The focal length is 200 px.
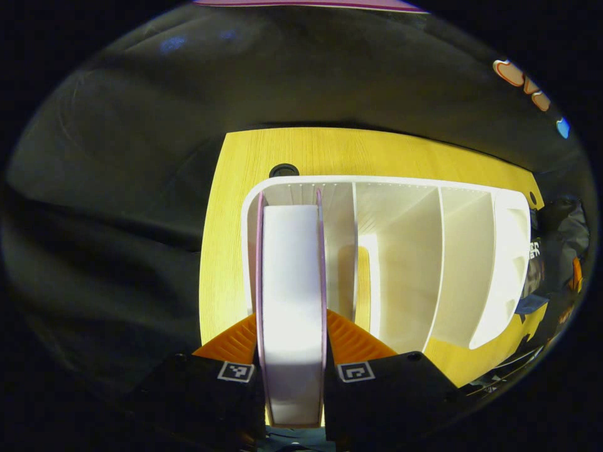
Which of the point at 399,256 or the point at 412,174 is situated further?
the point at 412,174

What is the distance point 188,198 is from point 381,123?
0.507 m

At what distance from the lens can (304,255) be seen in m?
0.118

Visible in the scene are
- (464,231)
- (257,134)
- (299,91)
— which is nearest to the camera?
(464,231)

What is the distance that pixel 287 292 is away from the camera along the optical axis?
4.31 inches

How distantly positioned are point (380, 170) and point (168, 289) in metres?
0.664

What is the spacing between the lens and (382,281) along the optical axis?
28.5 centimetres

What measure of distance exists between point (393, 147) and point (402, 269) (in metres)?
0.302

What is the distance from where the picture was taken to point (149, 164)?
0.291m

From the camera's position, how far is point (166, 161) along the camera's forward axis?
1.080 ft

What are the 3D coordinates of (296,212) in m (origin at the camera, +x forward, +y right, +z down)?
(0.127, -0.003, -0.010)

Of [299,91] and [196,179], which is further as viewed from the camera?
[196,179]

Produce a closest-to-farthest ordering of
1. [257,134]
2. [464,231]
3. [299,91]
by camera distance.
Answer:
1. [464,231]
2. [299,91]
3. [257,134]

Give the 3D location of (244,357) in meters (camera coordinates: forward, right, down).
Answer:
(0.079, -0.029, 0.077)

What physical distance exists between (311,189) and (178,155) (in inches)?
14.06

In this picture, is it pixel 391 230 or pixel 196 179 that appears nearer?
pixel 391 230

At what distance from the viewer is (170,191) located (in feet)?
1.279

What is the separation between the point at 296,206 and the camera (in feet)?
0.421

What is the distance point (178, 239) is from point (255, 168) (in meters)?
0.359

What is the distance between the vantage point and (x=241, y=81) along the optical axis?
0.750 ft

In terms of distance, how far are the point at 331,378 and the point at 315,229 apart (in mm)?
95

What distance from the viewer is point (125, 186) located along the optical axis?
0.866ft

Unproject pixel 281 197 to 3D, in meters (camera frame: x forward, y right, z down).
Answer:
(0.171, -0.017, -0.028)
